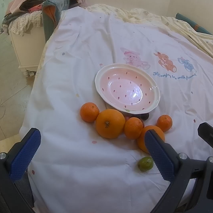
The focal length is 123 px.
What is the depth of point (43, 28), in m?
0.53
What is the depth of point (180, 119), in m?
0.29
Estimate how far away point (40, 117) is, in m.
0.27
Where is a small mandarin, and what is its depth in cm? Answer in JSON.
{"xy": [89, 112], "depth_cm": 26.0}
